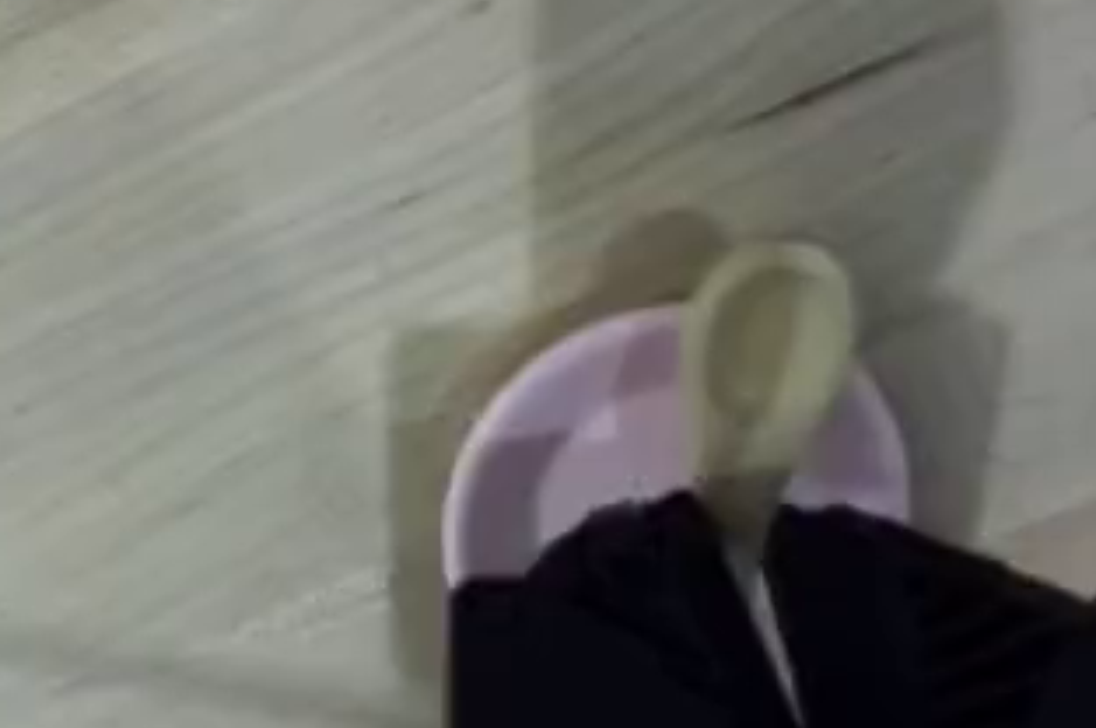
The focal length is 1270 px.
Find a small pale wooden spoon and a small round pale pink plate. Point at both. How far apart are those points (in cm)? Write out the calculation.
Small pale wooden spoon: at (765, 365), depth ≈ 20.0 cm
Small round pale pink plate: at (562, 453), depth ≈ 21.7 cm
Difference across the image ≈ 3.3 cm
Depth difference = 21.7 - 20.0 = 1.7 cm
Distance = √(difference across the image² + depth difference²) = √(3.3² + 1.7²) = 3.7 cm
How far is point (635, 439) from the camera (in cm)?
21.7
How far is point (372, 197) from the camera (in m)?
0.204
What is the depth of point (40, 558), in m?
0.223
